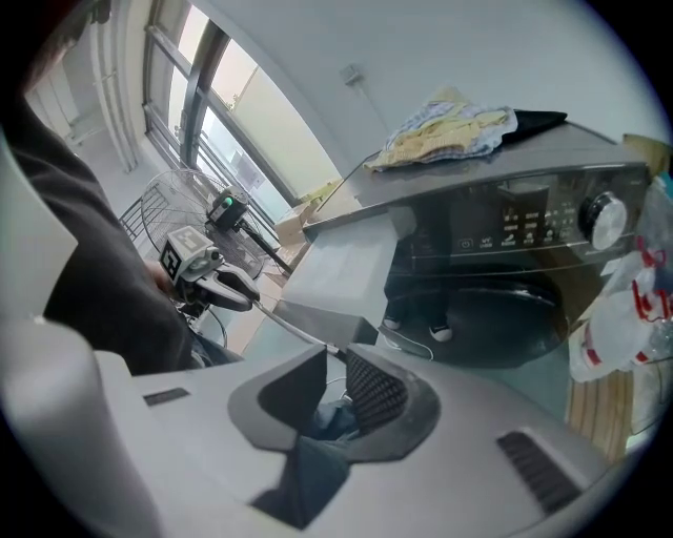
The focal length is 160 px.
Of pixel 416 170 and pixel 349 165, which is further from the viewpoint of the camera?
pixel 349 165

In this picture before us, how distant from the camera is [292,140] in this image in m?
1.192

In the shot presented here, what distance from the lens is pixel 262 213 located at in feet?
7.415

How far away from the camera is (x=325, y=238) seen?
12.47 inches

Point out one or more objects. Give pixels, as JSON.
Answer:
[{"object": "detergent drawer", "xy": [338, 267]}]

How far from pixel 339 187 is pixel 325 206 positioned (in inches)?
4.52

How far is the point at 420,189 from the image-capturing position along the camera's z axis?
0.537ft

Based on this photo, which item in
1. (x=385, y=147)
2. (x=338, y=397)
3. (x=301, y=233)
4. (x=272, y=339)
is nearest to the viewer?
(x=385, y=147)

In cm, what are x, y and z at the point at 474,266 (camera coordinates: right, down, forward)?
(19.6, 0.0, 18.0)

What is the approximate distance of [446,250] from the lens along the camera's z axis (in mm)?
190

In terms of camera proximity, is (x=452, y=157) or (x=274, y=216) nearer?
(x=452, y=157)

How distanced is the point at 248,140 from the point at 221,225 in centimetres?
138.3

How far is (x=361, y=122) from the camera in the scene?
647 mm

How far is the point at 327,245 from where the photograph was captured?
11.64 inches

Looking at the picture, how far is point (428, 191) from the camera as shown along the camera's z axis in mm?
153

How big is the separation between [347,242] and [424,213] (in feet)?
0.415

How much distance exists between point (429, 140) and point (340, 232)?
0.212 metres

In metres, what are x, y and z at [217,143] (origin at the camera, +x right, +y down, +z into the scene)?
(-1.585, -1.661, 1.505)
